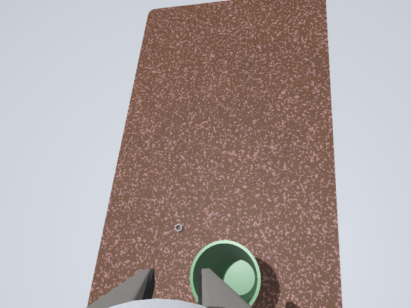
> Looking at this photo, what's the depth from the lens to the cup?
~0.373 metres
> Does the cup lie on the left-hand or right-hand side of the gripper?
Right
